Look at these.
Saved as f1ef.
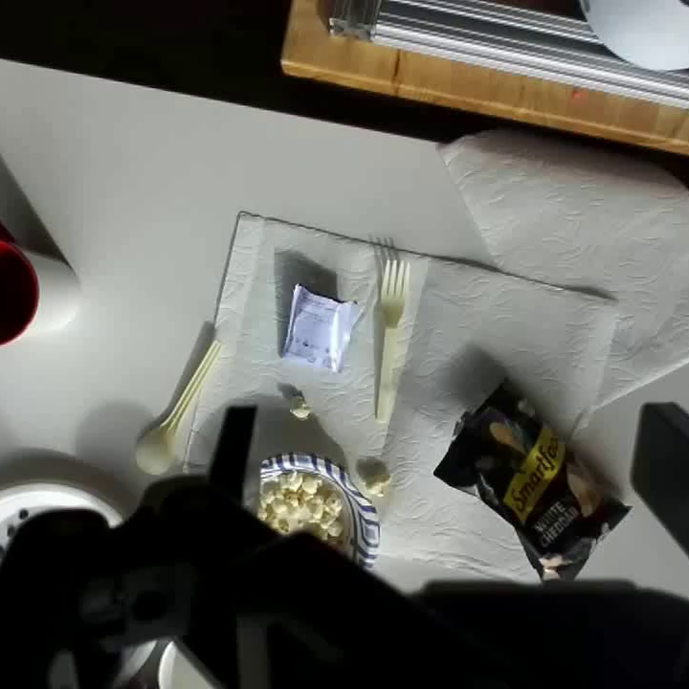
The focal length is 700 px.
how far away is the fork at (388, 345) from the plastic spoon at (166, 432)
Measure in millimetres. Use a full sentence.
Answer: Between the plastic spoon at (166, 432) and the fork at (388, 345), the distance is 225 mm.
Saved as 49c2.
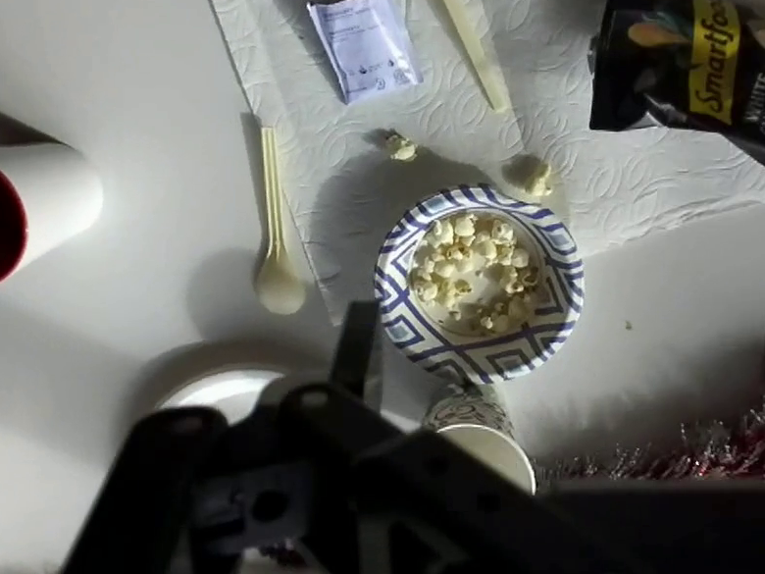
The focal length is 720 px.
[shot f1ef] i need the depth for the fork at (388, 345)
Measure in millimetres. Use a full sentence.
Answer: From the lens, the fork at (388, 345) is about 653 mm away.
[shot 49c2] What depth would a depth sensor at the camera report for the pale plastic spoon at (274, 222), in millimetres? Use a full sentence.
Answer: The distance from the camera to the pale plastic spoon at (274, 222) is 547 mm.
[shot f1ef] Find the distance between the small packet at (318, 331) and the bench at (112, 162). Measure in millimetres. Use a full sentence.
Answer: The small packet at (318, 331) and the bench at (112, 162) sit about 251 mm from each other.
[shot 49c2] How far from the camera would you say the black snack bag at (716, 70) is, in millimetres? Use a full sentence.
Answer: In camera coordinates, the black snack bag at (716, 70) has a depth of 447 mm.
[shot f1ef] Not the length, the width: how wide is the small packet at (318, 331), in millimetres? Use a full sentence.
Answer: Edge to edge, the small packet at (318, 331) spans 58 mm.
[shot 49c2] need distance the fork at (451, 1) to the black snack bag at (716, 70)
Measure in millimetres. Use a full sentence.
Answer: In the real scene, the fork at (451, 1) and the black snack bag at (716, 70) are separated by 184 mm, point to point.
